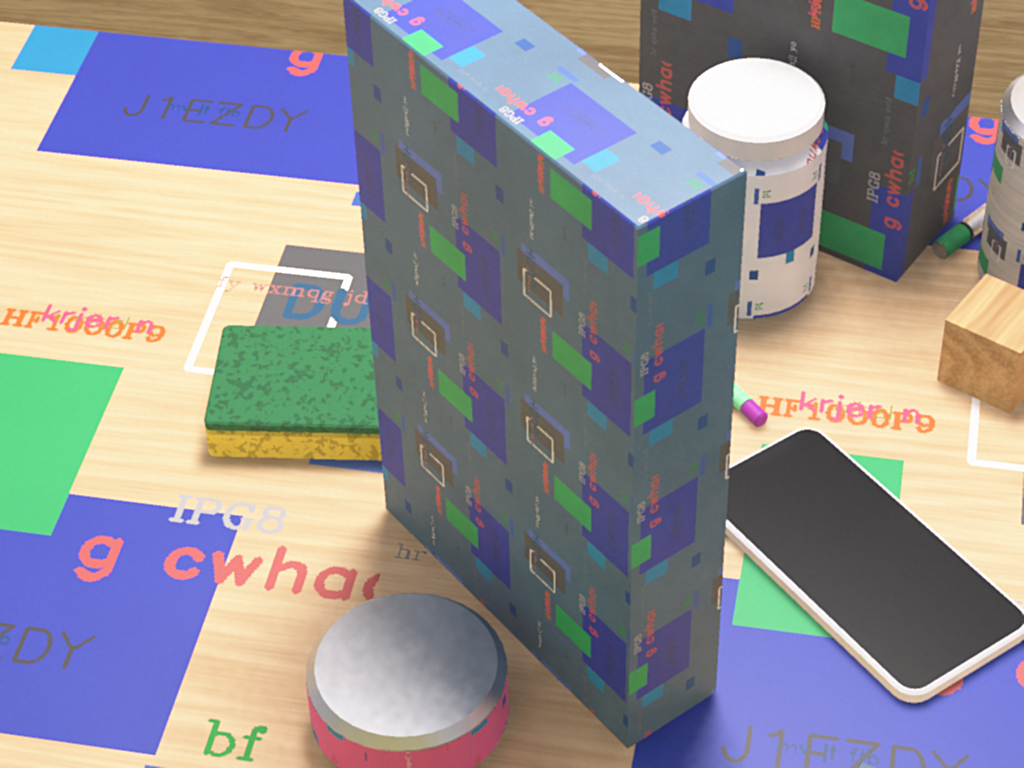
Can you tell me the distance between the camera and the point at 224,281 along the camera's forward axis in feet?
4.067

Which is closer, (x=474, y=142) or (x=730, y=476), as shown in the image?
(x=474, y=142)

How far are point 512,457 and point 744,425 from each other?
0.207 m

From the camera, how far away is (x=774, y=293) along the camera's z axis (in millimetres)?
1193

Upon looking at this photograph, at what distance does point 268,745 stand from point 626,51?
70.9 centimetres

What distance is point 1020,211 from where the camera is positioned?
1.166 metres

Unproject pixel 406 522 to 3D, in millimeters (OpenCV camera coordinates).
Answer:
(-49, 64, 1108)

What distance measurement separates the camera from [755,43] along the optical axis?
3.888ft

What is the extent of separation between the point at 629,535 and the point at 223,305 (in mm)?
369

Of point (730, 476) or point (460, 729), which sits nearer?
point (460, 729)

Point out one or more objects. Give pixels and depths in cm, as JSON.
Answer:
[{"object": "can", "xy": [408, 685], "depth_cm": 100.2}, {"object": "sponge", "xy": [293, 394], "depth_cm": 114.3}]

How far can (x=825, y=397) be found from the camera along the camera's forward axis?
1.169m

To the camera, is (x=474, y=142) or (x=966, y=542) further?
(x=966, y=542)

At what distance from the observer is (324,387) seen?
1146mm

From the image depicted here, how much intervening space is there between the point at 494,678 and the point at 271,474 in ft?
0.624

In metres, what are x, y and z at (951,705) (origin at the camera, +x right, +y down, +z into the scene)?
(0.188, 0.138, 1.033)

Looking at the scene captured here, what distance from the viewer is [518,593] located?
1.040 m

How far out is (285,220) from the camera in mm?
1273
